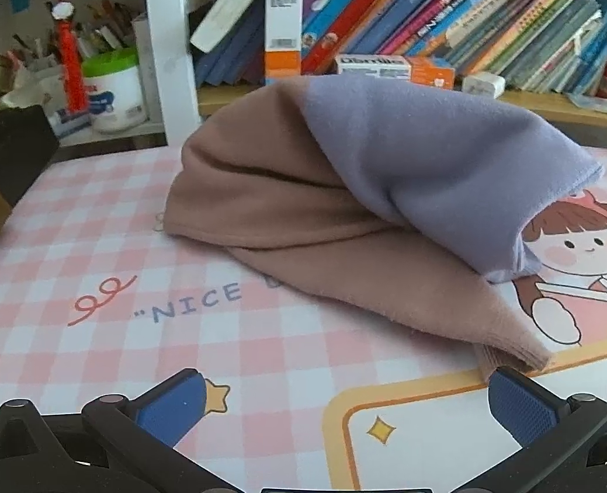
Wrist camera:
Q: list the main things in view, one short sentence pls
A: There's a crumpled two-tone cloth on a printed pink-and-white checked surface, a shelf of books and small boxes behind it, a white tub, and two gripper fingers.
Q: From this vantage point, how far off is the green lid near <110, 64>, in cm? Reply in plain English.
A: The green lid near <110, 64> lies at roughly 49.6 centimetres from the camera.
Q: the depth at the pink checked desk mat near <55, 273>, in cm? Reply in plain English.
A: The camera sees the pink checked desk mat near <55, 273> at a depth of 32.5 centimetres.
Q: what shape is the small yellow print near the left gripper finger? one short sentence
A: It's a five-pointed star.
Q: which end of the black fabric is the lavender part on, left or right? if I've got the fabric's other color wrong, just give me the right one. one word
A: Brown.
Q: Say the depth of the spot at <337, 352>. Give it in cm. Reply in plain English.
A: From the lens, the spot at <337, 352> is about 25.7 centimetres away.
